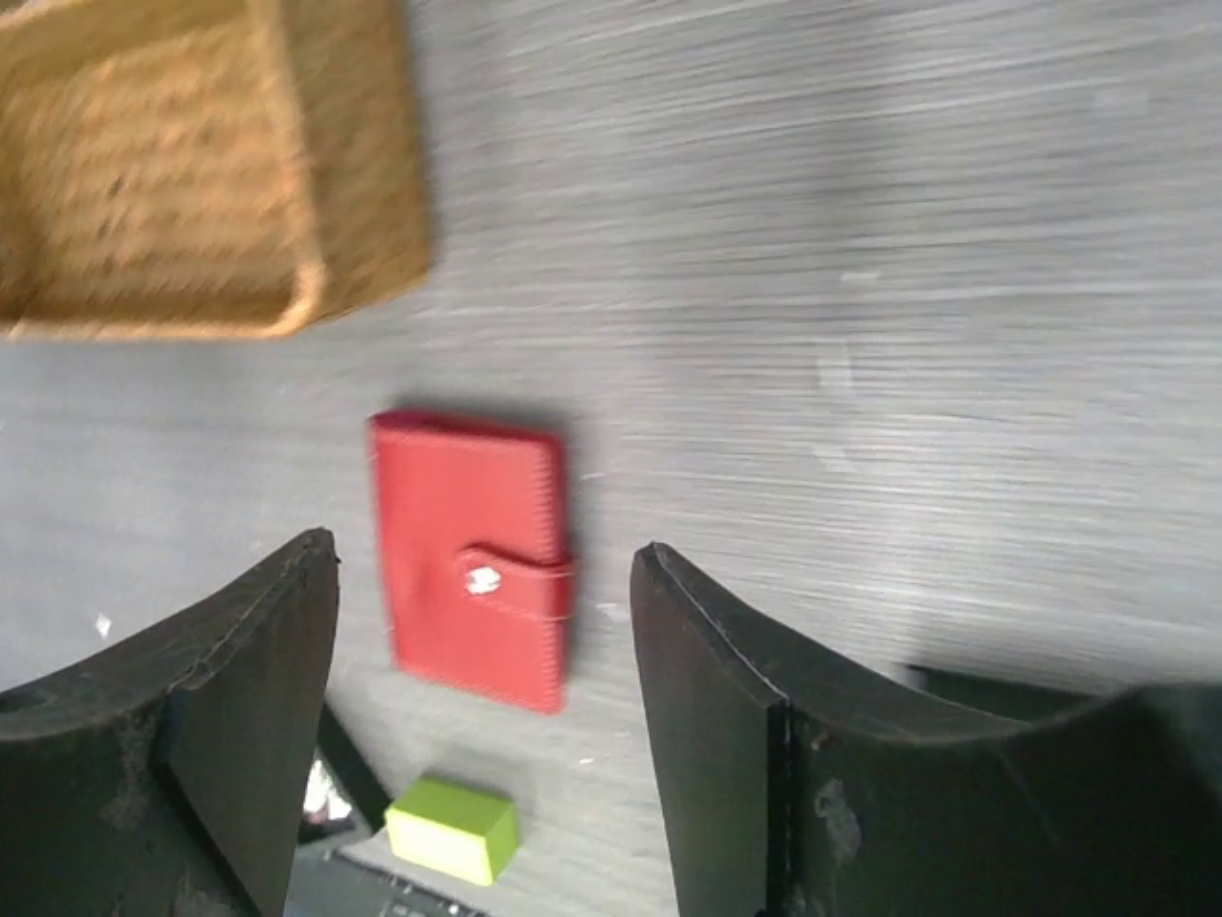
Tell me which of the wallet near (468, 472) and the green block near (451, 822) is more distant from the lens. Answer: The green block is the more distant one.
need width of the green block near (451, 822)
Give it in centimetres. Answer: Probably around 3.4 centimetres.
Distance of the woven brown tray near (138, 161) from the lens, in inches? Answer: The depth is 13.4 inches.
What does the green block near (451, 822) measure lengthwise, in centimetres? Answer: 5.7 centimetres, roughly.
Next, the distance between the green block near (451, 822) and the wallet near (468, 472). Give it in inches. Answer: About 6.4 inches.
